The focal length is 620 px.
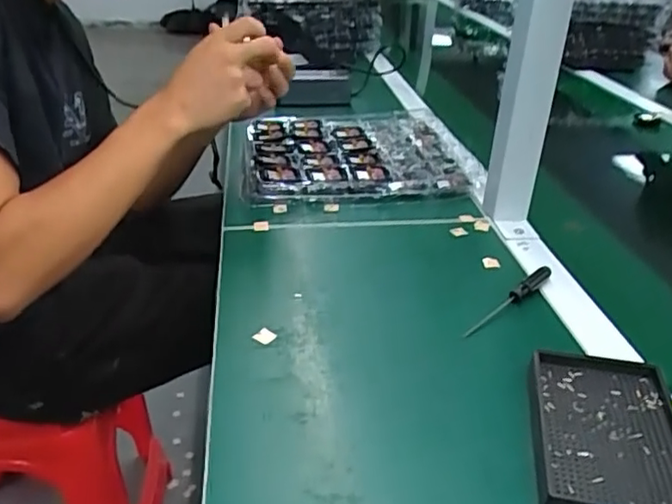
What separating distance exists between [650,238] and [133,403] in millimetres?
1195

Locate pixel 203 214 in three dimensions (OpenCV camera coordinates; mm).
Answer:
(-203, -57, 945)

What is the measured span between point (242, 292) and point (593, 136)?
131.0 centimetres

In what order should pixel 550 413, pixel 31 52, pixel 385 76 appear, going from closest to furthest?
pixel 550 413 → pixel 31 52 → pixel 385 76

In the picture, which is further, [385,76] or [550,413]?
[385,76]

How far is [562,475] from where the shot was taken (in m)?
0.377

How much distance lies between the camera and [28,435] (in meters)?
0.838

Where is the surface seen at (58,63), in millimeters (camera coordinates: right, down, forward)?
(-357, -243, 794)

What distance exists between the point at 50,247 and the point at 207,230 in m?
0.359

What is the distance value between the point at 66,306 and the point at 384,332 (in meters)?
0.451

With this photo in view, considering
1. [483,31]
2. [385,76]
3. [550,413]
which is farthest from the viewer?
[483,31]

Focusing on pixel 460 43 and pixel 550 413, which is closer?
pixel 550 413

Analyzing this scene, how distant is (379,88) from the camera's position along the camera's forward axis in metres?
1.158

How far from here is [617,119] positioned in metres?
1.523

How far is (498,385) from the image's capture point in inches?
18.43

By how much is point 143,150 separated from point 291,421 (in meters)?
0.333

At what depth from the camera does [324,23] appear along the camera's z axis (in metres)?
1.386

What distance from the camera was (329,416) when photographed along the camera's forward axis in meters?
0.439

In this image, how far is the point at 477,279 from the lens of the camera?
23.34 inches

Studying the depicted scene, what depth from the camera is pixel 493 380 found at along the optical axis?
0.473m

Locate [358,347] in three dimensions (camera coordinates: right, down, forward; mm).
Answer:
(18, 77, 498)

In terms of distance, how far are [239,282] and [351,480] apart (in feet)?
0.802

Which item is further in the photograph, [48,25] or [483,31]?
[483,31]
